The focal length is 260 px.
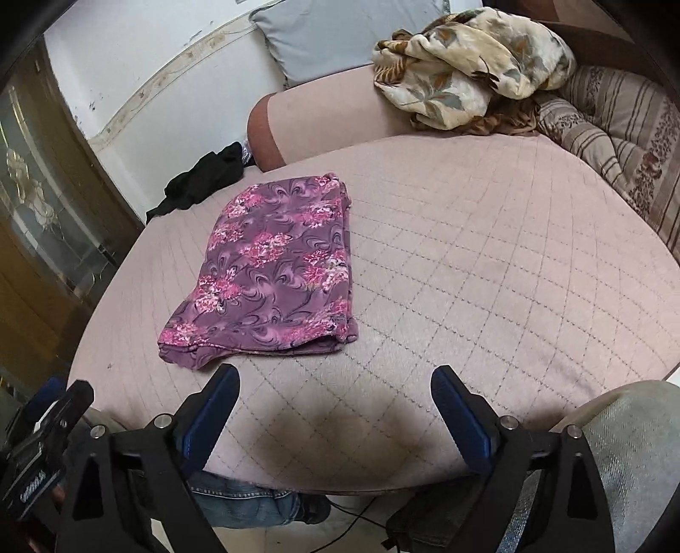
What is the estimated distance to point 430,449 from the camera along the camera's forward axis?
0.473 feet

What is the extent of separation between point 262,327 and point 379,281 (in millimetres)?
118

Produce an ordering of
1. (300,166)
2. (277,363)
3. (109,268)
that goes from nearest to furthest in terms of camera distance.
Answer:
1. (277,363)
2. (300,166)
3. (109,268)

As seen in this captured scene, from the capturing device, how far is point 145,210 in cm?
101.7

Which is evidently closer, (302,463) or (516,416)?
(516,416)

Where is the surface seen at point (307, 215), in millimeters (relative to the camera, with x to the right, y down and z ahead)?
(-31, -92, 305)

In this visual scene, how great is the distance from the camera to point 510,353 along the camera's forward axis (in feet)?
0.519

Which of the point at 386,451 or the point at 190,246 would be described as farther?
the point at 190,246

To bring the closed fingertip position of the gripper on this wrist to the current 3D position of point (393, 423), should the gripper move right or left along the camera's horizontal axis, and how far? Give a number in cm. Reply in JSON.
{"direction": "right", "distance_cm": 4.2}

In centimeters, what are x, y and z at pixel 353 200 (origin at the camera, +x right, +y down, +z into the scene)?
(3.1, -13.8, 37.6)

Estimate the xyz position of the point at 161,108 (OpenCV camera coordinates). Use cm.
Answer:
(-69.4, -74.0, 67.8)

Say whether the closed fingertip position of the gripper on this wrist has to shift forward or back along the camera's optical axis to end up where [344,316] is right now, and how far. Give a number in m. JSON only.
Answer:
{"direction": "forward", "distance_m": 0.059}

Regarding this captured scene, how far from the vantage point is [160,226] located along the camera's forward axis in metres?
0.661

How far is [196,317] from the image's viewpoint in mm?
254

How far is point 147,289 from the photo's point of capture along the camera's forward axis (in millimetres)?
421

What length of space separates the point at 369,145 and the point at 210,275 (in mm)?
473

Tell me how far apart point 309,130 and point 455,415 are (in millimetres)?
698

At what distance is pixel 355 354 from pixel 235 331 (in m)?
0.107

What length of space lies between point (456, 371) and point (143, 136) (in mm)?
1309

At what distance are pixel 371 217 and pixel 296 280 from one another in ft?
0.487

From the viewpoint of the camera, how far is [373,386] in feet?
0.604

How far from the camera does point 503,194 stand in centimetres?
27.7

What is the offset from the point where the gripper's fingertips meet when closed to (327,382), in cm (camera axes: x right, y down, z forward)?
(-0.5, 3.6, 6.8)

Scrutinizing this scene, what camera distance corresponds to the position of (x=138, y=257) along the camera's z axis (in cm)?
58.6

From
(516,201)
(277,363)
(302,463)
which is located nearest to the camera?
(302,463)

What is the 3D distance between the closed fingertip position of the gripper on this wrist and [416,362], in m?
0.084

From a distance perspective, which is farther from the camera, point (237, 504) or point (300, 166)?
point (300, 166)
